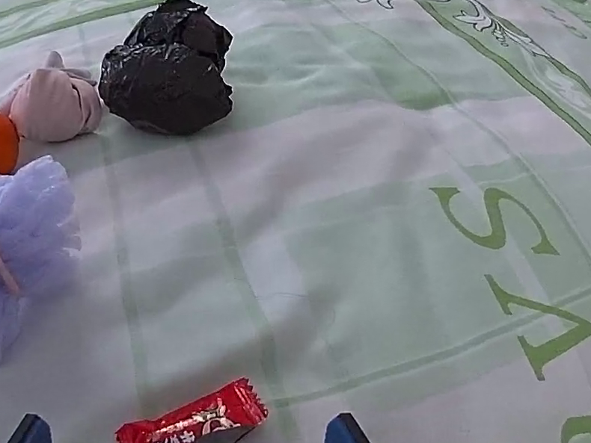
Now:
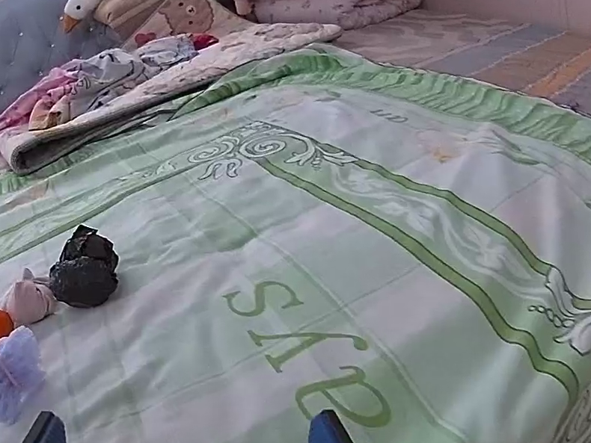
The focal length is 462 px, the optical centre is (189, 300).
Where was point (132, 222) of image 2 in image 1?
[236, 21]
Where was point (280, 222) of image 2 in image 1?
[479, 98]
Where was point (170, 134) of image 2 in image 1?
out of view
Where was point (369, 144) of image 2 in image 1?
[556, 45]
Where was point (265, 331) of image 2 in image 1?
[513, 287]
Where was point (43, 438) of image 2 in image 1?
on the gripper
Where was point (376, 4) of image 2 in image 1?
out of view
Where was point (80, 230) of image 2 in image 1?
[171, 4]
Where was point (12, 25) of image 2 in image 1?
out of view
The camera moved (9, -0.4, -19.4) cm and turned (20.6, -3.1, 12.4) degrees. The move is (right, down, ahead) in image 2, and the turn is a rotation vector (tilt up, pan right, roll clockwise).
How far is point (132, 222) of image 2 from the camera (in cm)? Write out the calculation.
In image 1: (236, 21)
Lens distortion: too large to triangulate
Depth ≈ 55.8 cm
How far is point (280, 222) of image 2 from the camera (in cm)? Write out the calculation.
In image 1: (479, 98)
Lens distortion: too large to triangulate
Depth ≈ 45.8 cm
